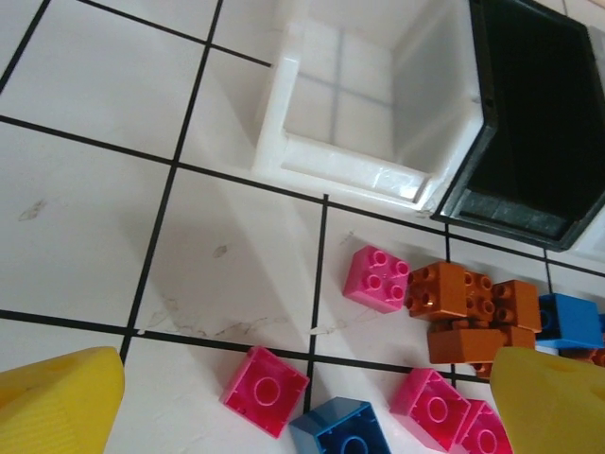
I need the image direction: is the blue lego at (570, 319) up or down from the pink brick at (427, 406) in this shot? Up.
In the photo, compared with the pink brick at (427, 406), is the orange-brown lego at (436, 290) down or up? Up.
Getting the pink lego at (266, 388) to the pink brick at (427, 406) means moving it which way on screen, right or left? Right.
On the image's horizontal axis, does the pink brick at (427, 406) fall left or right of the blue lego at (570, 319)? Left.
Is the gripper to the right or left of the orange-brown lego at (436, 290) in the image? Left.
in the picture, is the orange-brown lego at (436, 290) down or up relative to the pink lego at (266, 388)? Up.
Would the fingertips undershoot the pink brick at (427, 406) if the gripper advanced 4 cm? Yep.
